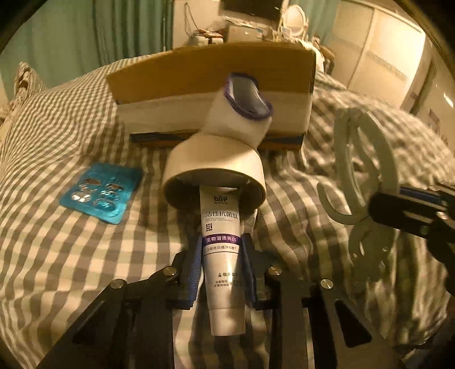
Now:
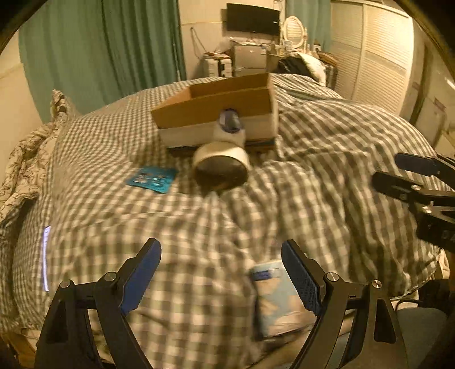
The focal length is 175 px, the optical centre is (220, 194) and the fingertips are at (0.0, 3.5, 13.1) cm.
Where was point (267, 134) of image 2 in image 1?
[296, 126]
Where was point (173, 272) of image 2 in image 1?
out of view
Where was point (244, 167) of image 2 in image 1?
[260, 188]
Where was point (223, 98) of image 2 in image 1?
[233, 54]
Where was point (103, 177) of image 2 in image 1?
[31, 188]
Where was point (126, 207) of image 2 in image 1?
[49, 270]
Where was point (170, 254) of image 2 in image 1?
out of view
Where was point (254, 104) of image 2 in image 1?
[286, 73]
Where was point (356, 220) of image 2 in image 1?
[405, 285]
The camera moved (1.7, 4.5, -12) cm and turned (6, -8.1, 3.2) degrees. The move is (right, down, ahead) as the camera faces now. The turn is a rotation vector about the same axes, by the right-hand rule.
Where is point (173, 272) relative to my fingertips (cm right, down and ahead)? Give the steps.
Match in image 1: out of view, so can't triangulate
Depth ~ 14.6 cm
Right of the camera ~ -4.4 cm
Down from the camera ~ 7.2 cm
Offset = (right, down, depth) - fingertips = (-4.4, 7.2, 14.6) - (0.0, 3.5, 13.1) = (-4.4, 3.7, 1.5) cm
Would the fingertips close on that exact spot? no
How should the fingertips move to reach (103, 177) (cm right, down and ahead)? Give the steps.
Match in image 1: (31, 188)
Lens distortion: too large to triangulate
Depth ~ 24.2 cm
Right of the camera ~ -19.5 cm
Down from the camera ~ -2.8 cm
Offset = (right, down, depth) - fingertips = (-19.5, -2.8, 24.2) - (0.0, 3.5, 13.1) = (-19.5, -6.3, 11.1) cm
Would the fingertips close on that exact spot? no
